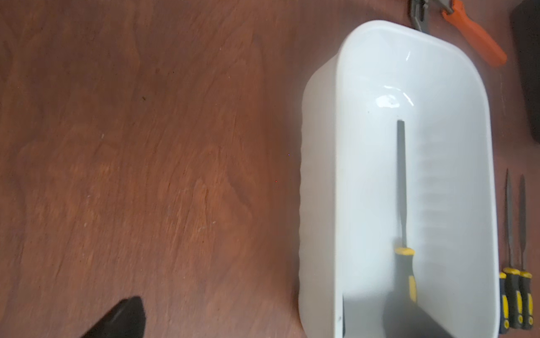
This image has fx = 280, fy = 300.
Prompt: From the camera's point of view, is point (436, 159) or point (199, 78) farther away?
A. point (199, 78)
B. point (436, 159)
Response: B. point (436, 159)

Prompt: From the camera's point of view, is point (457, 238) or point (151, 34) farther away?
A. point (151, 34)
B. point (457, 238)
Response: B. point (457, 238)

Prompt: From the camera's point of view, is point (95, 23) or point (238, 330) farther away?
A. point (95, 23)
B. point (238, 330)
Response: B. point (238, 330)

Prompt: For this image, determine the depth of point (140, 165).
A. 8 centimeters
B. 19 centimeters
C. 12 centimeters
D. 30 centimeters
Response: B. 19 centimeters

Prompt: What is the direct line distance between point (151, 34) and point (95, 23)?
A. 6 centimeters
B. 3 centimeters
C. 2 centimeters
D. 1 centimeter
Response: B. 3 centimeters

